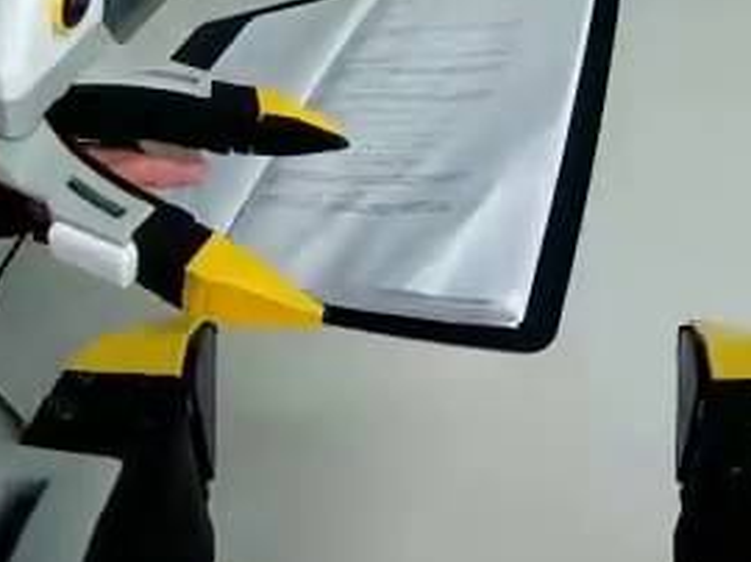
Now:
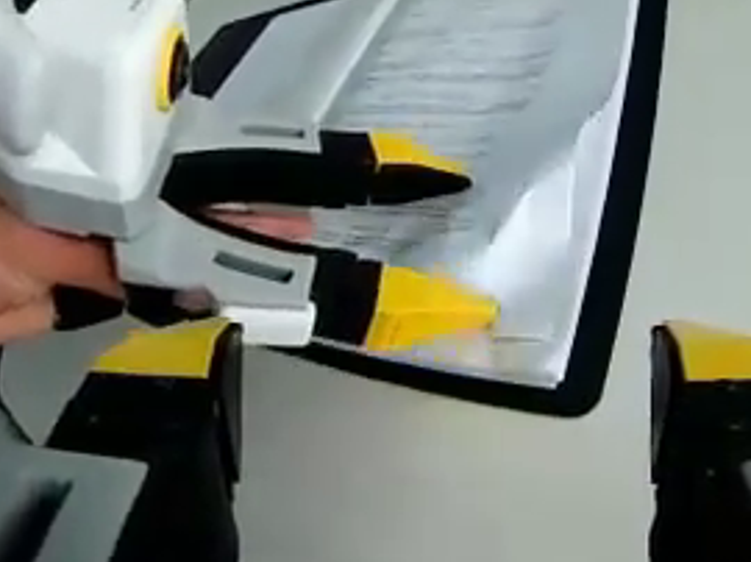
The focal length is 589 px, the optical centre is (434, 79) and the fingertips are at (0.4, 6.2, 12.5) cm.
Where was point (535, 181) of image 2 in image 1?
[498, 158]
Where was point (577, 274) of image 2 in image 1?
[534, 233]
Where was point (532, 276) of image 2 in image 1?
[495, 235]
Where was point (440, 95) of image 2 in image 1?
[412, 85]
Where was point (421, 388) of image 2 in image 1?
[392, 333]
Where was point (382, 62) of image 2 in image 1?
[360, 56]
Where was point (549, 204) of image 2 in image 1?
[510, 176]
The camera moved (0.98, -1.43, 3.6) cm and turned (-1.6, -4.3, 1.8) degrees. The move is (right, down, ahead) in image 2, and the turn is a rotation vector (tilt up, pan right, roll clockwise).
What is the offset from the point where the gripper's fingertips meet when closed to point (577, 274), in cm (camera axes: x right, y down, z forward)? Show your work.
Match in image 1: (534, 233)
Lens distortion: too large to triangulate
Estimated depth ≈ 20.1 cm
Right of the camera ≈ 5.2 cm
Down from the camera ≈ 7.1 cm
From the fingertips = (right, down, depth) - fingertips = (5.2, 7.1, 20.1) - (0.4, 6.2, 12.5) = (4.8, 0.9, 7.6) cm
Would the fingertips close on that exact spot? no
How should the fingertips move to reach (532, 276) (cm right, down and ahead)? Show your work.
Match in image 1: (495, 235)
Lens distortion: too large to triangulate
Estimated depth ≈ 20.4 cm
Right of the camera ≈ 3.6 cm
Down from the camera ≈ 7.2 cm
From the fingertips = (right, down, depth) - fingertips = (3.6, 7.2, 20.4) - (0.4, 6.2, 12.5) = (3.2, 1.0, 7.9) cm
Would the fingertips close on that exact spot? no
